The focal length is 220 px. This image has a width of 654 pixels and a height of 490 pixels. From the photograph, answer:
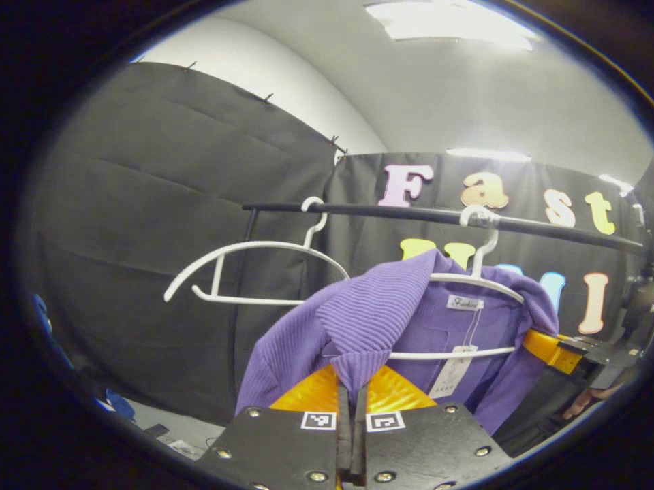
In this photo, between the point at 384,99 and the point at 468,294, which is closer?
the point at 468,294

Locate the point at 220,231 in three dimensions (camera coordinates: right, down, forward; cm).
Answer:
(-48.8, -7.0, 90.7)

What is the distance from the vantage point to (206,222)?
0.855m

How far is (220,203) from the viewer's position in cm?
90.1

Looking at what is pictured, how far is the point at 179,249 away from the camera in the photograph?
2.492 feet

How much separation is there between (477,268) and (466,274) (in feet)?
0.047

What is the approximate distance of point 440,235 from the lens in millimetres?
894

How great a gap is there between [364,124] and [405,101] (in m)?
0.585

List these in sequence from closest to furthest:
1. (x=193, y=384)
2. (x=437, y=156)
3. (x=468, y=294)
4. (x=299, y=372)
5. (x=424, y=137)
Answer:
1. (x=299, y=372)
2. (x=468, y=294)
3. (x=193, y=384)
4. (x=437, y=156)
5. (x=424, y=137)

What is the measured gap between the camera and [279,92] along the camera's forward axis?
1207 mm

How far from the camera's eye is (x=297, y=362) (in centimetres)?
16.9

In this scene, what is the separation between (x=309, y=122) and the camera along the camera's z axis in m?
1.460

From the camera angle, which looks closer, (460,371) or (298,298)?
(460,371)

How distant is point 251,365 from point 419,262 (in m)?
0.193

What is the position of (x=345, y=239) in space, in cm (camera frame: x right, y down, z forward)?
(9.9, -3.1, 114.7)

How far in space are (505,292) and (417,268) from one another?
14.2cm

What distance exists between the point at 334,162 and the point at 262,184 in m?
0.644

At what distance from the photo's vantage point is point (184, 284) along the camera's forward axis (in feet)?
2.563

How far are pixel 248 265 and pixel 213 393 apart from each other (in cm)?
85.9

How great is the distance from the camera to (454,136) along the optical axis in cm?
198.1

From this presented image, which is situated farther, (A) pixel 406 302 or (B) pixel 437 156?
(B) pixel 437 156

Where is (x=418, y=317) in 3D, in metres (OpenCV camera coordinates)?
(0.097, 0.089, 0.206)

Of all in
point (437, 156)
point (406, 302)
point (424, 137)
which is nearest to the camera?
point (406, 302)
